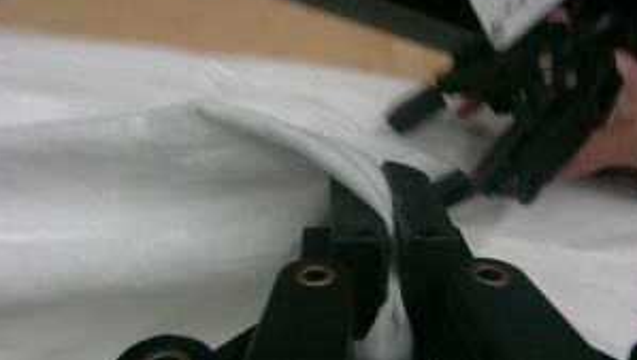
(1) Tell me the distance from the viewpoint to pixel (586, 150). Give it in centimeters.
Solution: Its depth is about 27 cm.
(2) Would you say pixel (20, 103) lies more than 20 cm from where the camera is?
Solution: yes
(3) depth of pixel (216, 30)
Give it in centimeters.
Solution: It's roughly 43 cm from the lens.
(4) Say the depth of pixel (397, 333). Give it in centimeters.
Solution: 9 cm from the camera.
